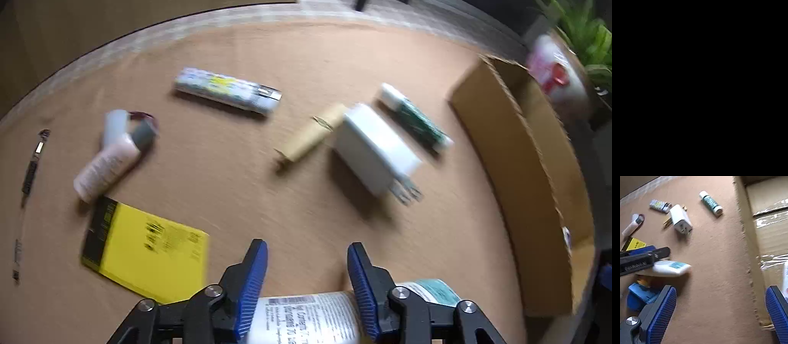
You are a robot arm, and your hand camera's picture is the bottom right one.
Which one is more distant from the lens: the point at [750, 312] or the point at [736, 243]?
the point at [736, 243]
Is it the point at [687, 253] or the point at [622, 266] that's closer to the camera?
the point at [622, 266]
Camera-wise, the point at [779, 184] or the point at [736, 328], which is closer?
the point at [736, 328]
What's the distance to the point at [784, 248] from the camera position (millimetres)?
212 millimetres
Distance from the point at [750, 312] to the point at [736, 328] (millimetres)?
29 millimetres
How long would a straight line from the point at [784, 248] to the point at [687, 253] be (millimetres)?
164 millimetres
